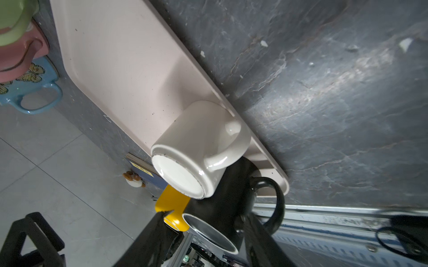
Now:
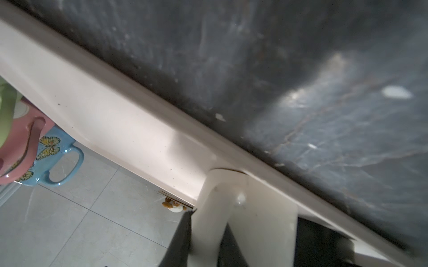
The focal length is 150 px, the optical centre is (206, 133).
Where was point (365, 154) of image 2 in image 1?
[261, 81]
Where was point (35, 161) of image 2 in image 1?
[14, 81]
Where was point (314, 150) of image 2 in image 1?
[243, 79]
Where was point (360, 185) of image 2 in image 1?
[261, 107]
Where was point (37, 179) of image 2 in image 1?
[8, 99]
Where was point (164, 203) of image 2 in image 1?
[125, 174]
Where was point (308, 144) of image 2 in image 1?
[241, 75]
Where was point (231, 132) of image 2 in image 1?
[206, 66]
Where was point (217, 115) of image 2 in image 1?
[202, 51]
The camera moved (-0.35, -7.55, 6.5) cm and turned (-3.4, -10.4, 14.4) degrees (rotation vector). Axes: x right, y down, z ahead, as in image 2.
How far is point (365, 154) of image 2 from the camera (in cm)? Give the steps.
Match in image 1: (261, 81)
Lens distortion: small
With the camera's turn undone = (261, 81) rotated by (3.4, 10.4, -14.4) degrees = (278, 49)
Disparity in y = 49 - 154 = -105 px
Pixels from centre = 49 - 133 = -84 px
Depth = (focal length * move down - pixels from centre * move ahead) / disparity = (150 * (-7.55) - (-84) * 6.5) / (-105) = (-1132.5 - (-546)) / (-105) = -586.5 / (-105) = 5.6 cm
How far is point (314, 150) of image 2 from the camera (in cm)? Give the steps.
Match in image 1: (243, 79)
Lens distortion: small
With the camera's turn undone = (243, 79) rotated by (3.4, 10.4, -14.4) degrees = (257, 54)
Disparity in y = 54 - 150 = -96 px
Pixels from centre = 54 - 133 = -79 px
Depth = (focal length * move down - pixels from centre * move ahead) / disparity = (150 * (-7.55) - (-79) * 6.5) / (-96) = (-1132.5 - (-513.5)) / (-96) = -619 / (-96) = 6.4 cm
